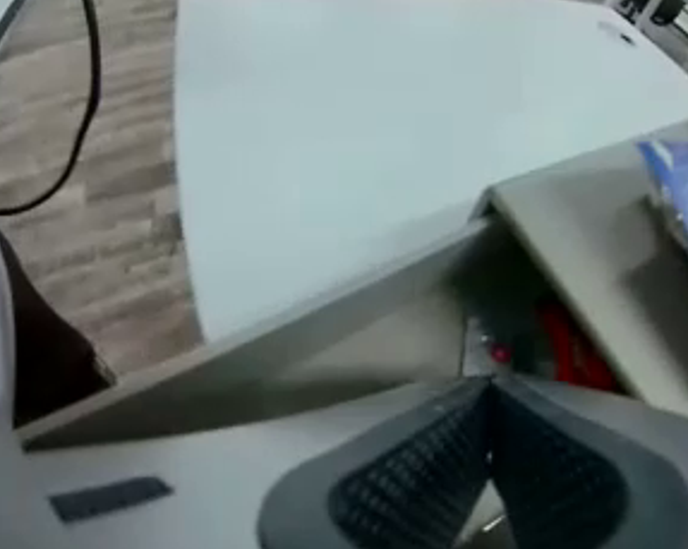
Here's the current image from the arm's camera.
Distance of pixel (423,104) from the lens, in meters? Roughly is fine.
about 0.22 m
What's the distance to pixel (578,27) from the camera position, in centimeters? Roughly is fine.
about 30 cm
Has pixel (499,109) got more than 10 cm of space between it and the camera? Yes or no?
yes
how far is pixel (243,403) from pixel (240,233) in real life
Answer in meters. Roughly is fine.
about 0.07 m
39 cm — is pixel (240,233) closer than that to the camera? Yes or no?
yes
